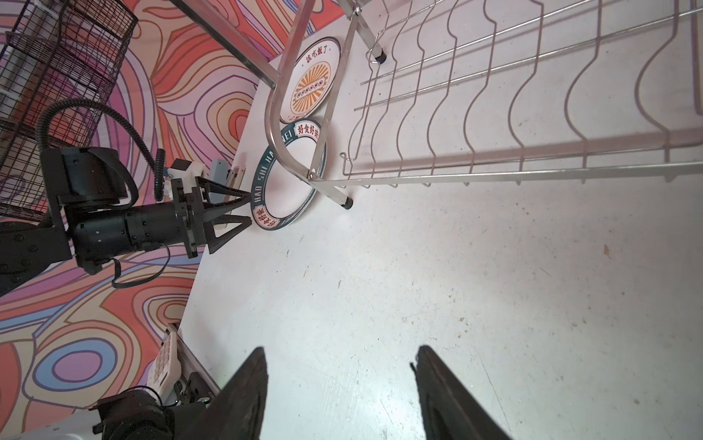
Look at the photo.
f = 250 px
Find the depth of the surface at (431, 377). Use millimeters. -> 78 millimeters
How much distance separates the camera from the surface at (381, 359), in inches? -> 10.2 inches
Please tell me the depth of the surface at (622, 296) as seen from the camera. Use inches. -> 6.6 inches
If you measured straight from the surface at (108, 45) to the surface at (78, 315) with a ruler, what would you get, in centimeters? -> 52.4 centimeters
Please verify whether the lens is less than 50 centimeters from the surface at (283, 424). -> yes
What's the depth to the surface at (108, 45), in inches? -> 19.7 inches
